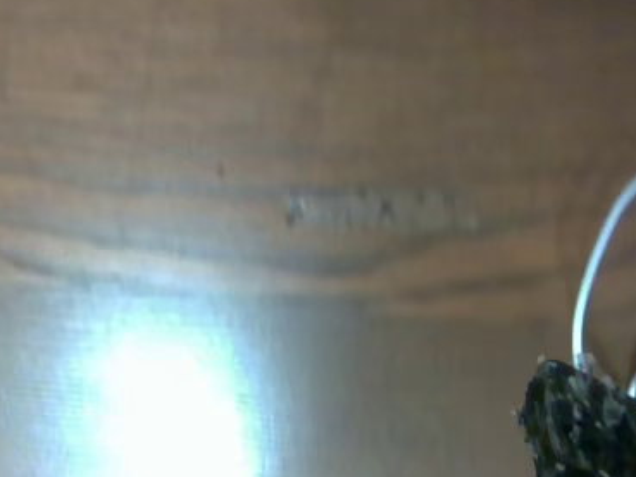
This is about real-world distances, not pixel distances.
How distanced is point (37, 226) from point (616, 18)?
25.8cm

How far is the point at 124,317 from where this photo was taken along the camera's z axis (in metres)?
0.25

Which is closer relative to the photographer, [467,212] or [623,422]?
[623,422]

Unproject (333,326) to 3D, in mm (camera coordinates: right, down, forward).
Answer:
(6, 39, 257)

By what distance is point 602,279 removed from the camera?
0.26 m

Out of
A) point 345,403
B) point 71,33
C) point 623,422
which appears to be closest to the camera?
point 623,422

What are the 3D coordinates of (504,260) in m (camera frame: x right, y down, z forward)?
(0.078, 0.009, 0.254)

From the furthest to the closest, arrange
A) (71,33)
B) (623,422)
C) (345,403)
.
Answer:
(345,403)
(71,33)
(623,422)

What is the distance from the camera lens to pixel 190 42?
229 mm

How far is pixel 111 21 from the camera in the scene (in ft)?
0.74

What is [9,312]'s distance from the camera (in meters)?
0.25

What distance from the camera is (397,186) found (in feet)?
0.81

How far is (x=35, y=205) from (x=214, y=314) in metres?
0.10

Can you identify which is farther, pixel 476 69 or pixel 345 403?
pixel 345 403

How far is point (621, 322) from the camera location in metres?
0.26

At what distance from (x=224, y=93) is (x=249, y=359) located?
12.1 centimetres

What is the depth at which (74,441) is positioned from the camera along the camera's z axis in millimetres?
266

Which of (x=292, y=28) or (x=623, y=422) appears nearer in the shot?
(x=623, y=422)

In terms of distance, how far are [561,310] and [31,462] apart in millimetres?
262

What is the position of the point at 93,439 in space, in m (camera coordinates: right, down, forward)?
(-0.112, 0.101, 0.266)

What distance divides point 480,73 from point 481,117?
0.059ft

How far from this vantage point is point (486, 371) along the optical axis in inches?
10.39
